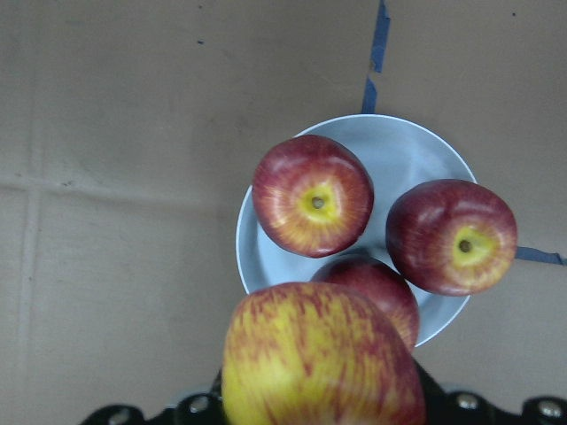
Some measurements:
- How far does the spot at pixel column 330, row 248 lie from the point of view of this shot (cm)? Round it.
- It's roughly 24 centimeters from the lens.
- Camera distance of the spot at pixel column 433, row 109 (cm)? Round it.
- Approximately 31 centimeters.
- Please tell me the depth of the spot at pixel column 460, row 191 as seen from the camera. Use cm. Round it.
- Close to 25 centimeters.
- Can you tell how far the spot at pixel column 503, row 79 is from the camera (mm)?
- I'd say 305 millimeters.
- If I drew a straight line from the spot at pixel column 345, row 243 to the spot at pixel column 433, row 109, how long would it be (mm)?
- Around 134 millimeters.
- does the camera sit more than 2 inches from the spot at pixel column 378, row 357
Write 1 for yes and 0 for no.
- 1
